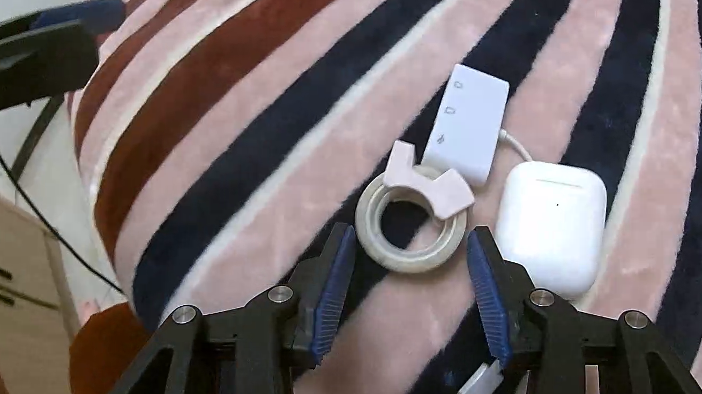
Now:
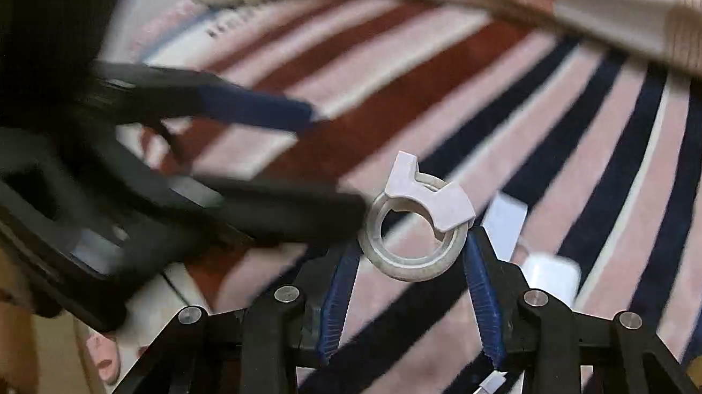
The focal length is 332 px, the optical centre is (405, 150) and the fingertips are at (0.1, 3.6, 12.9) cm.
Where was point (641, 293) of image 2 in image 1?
[694, 207]
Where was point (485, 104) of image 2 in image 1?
out of view
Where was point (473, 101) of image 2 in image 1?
out of view
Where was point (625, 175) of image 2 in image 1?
[641, 44]
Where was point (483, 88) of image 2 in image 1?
out of view
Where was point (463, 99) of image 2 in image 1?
out of view
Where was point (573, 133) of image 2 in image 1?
out of view
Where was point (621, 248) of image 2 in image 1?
[656, 141]
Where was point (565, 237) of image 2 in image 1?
[573, 127]
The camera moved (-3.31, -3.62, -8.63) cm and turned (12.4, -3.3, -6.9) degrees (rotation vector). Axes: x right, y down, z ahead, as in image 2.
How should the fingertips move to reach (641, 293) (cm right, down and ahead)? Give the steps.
In image 1: (694, 207)
Lens distortion: large, but it mostly cancels out here
Without the rotation = (694, 207) rotated by (-12.4, 3.3, 6.9) degrees = (740, 332)
Disparity in x = 740 − 641 = 99 px
Pixels from centre = 740 − 405 = 335 px
Depth = (focal length × move right − pixels from centre × move ahead) / disparity = (332 × (-3.31) − 335 × (-8.63)) / 99 = (-1098.92 − (-2891.05)) / 99 = 1792.13 / 99 = 18.1 cm
Right of the camera ≈ 17.4 cm
Down from the camera ≈ 10.6 cm
Offset = (right, down, depth) − fingertips = (17.4, 10.6, 18.1) − (0.1, 3.6, 12.9) = (17.3, 7.0, 5.2) cm
Between the fingers? no
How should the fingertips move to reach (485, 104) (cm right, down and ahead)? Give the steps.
In image 1: out of view, so can't triangulate
Depth by eye ≈ 33.0 cm
Right of the camera ≈ 8.2 cm
Down from the camera ≈ -4.7 cm
Offset = (right, down, depth) − fingertips = (8.2, -4.7, 33.0) − (0.1, 3.6, 12.9) = (8.1, -8.3, 20.1) cm
Between the fingers? no
